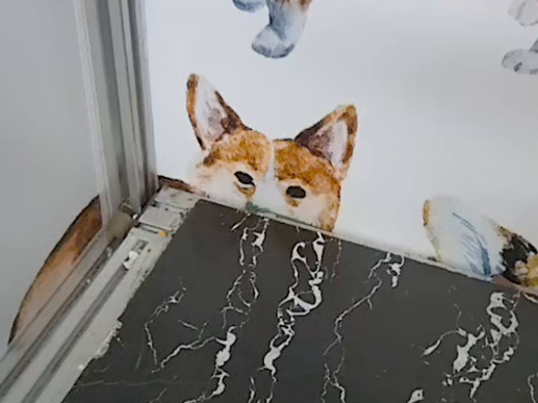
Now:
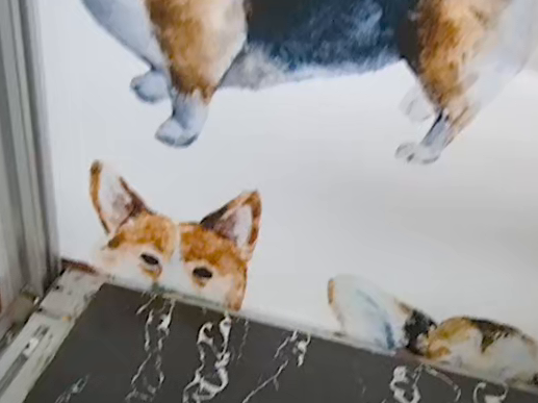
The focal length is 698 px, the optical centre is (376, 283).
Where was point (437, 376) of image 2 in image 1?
[536, 303]
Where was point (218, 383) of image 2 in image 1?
[311, 301]
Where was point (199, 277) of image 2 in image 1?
[292, 196]
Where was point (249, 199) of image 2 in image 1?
[345, 114]
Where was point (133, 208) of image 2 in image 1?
[228, 124]
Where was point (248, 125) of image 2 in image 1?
[347, 33]
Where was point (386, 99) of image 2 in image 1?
[495, 1]
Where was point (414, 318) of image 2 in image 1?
[513, 243]
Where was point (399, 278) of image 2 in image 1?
[499, 200]
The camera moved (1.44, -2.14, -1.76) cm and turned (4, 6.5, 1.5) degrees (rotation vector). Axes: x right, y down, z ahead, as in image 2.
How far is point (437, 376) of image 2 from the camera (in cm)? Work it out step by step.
Same point in image 1: (536, 303)
Lens distortion: small, but non-square pixels can throw off triangulation
Estimated depth: about 59.5 cm
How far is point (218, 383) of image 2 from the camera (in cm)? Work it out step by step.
Same point in image 1: (311, 301)
Lens distortion: small, but non-square pixels can throw off triangulation
Estimated depth: about 54.1 cm
